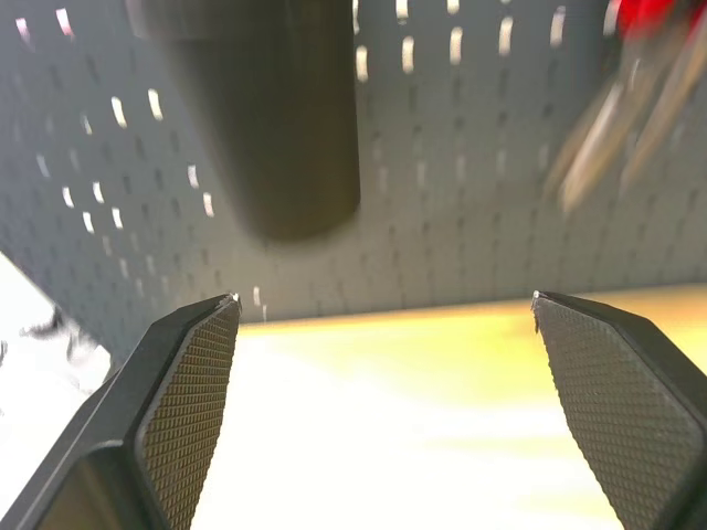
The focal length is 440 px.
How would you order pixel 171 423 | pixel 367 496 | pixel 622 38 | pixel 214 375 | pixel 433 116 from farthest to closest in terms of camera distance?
pixel 367 496
pixel 433 116
pixel 622 38
pixel 214 375
pixel 171 423

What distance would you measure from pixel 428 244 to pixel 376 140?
0.086 m

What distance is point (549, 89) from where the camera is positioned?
20.7 cm

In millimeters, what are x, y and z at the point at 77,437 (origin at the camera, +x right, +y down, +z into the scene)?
(-37, 23, 58)

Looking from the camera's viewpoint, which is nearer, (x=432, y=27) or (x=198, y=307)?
(x=198, y=307)

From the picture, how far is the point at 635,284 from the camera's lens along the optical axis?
0.304m

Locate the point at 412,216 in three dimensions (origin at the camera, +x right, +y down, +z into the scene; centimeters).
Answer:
(3.7, -3.2, 27.6)

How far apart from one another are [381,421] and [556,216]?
17.2cm

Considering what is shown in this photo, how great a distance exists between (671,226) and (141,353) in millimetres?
305

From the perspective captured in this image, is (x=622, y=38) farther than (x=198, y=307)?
Yes

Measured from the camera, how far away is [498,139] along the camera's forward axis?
0.752 feet

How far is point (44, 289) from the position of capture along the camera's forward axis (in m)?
0.393

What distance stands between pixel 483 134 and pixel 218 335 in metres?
0.188

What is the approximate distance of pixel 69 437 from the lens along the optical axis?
58mm

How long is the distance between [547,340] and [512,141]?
157 millimetres

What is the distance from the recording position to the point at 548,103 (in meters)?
0.212

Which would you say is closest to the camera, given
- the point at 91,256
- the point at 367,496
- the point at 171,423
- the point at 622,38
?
the point at 171,423

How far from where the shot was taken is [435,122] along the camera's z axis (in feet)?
0.740

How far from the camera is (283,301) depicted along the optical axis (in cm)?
35.4

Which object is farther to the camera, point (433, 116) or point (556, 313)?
point (433, 116)

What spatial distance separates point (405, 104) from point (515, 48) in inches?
2.18

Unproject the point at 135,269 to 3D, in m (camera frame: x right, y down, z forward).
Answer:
(-0.174, 0.002, 0.346)

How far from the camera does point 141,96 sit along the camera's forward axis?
0.756 ft
